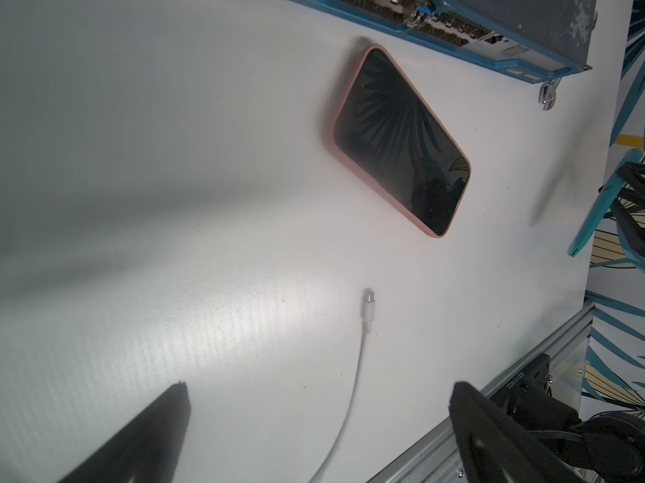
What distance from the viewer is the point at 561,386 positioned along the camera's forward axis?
1.714 ft

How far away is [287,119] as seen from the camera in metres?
0.164

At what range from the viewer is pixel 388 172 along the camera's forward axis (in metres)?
0.199

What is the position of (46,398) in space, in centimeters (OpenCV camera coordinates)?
(-13.0, 6.9, 12.6)

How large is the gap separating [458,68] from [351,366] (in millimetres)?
256

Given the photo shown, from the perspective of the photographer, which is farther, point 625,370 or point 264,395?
point 625,370

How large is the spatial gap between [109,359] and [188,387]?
0.045 m

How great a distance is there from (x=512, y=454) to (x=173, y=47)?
191 mm

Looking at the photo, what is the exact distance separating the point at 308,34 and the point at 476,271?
272 mm

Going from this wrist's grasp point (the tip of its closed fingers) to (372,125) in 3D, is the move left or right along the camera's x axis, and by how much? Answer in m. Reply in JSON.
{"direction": "right", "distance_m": 0.035}

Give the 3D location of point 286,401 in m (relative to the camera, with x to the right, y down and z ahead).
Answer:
(-0.026, 0.109, 0.198)

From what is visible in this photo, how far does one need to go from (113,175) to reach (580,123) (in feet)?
1.777

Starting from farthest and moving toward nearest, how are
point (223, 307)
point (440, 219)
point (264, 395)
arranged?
point (440, 219) > point (264, 395) > point (223, 307)

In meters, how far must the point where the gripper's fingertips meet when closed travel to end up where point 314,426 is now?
0.149

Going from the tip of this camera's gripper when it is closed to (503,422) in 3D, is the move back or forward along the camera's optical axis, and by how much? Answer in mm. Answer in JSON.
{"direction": "back", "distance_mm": 22}

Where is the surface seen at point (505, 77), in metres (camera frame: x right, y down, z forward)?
(0.184, -0.155, 0.273)

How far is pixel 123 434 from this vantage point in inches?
2.74

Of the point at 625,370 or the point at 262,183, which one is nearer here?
the point at 262,183

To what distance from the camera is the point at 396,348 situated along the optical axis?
0.829 ft

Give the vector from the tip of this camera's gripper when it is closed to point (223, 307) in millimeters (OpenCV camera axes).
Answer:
(-59, -12, 67)

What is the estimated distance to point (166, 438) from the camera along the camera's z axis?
81 mm

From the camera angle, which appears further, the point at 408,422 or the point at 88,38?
the point at 408,422

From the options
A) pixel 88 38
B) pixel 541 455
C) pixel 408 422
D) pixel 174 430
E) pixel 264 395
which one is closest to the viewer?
pixel 541 455

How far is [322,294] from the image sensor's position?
0.199 meters

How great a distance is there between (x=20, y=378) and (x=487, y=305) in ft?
1.293

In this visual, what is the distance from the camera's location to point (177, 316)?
0.492ft

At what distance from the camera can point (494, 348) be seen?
0.358 metres
